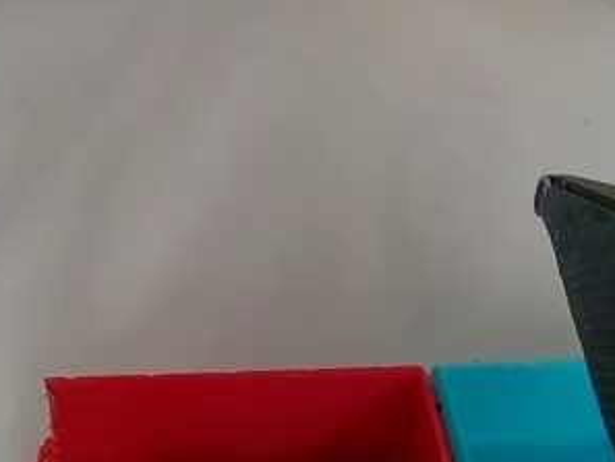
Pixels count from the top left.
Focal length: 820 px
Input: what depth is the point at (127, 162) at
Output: 9.7 inches
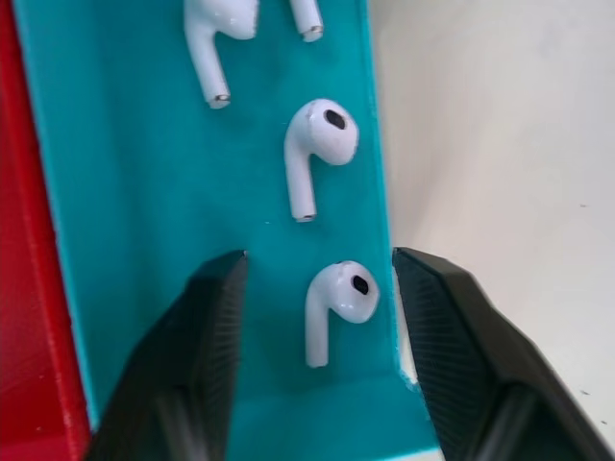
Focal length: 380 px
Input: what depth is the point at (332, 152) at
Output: 4.0 inches
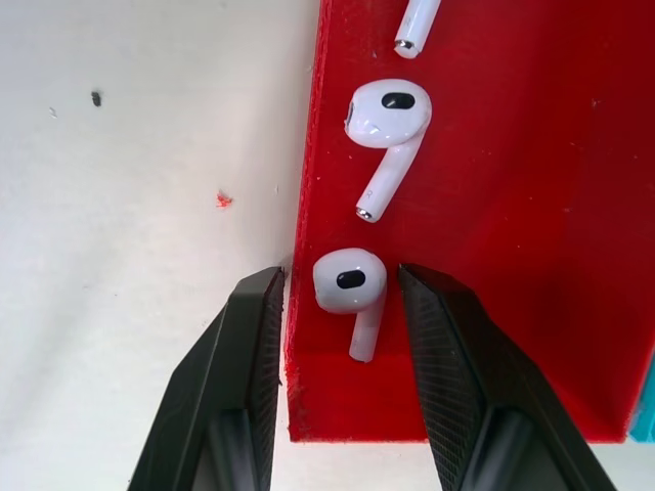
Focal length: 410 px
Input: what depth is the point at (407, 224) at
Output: 4.0 inches
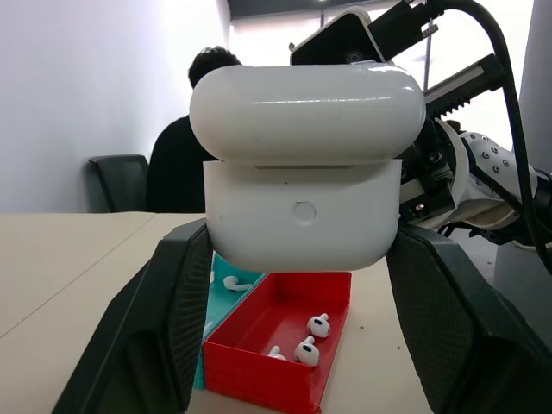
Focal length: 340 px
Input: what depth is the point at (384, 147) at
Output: 2.9 inches
